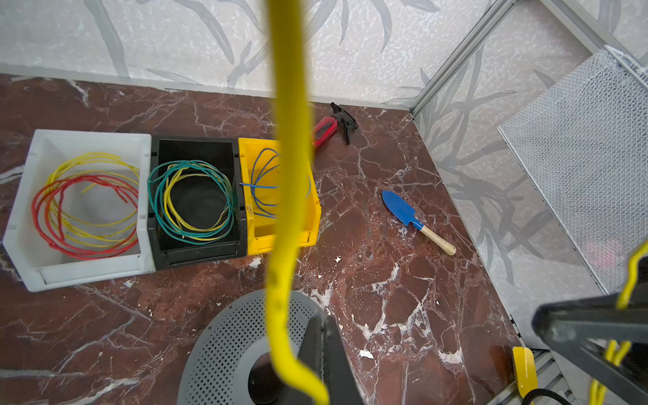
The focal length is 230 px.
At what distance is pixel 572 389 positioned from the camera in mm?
516

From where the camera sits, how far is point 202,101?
487 millimetres

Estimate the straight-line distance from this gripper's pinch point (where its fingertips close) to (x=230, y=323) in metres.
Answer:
0.244

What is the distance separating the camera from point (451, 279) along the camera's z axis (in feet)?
1.745

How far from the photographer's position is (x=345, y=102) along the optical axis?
69.8 centimetres

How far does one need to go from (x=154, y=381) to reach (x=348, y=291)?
11.99 inches

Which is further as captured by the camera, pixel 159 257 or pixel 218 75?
pixel 218 75

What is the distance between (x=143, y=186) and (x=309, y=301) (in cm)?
27.2

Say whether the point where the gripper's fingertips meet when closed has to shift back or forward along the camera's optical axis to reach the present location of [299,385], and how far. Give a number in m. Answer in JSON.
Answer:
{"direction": "back", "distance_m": 0.033}

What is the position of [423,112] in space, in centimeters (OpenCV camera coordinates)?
(35.3, -29.2, 79.5)

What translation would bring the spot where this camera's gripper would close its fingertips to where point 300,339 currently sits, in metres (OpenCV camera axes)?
(-0.029, 0.124, 0.214)

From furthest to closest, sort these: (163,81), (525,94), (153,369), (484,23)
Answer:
(484,23), (525,94), (163,81), (153,369)

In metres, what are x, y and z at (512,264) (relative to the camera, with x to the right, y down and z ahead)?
(0.500, 0.156, 0.599)

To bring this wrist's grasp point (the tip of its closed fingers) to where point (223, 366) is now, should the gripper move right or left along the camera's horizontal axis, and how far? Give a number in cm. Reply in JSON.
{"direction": "left", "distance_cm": 11.7}

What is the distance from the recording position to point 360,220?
0.509 metres

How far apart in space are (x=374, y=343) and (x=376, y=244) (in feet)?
0.581

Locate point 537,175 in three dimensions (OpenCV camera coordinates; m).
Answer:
(0.423, -0.048, 0.447)

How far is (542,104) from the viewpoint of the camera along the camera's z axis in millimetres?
431

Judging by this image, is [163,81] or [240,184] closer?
[240,184]

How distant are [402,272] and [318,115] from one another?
410 mm

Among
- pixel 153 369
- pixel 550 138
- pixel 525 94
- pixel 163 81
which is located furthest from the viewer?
pixel 525 94

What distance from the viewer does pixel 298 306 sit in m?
0.325

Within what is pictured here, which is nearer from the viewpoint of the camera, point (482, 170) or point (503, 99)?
point (503, 99)

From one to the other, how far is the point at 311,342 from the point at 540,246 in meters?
0.707

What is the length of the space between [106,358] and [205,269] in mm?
142

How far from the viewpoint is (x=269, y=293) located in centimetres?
6.5

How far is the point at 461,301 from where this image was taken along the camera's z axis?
51.5 centimetres
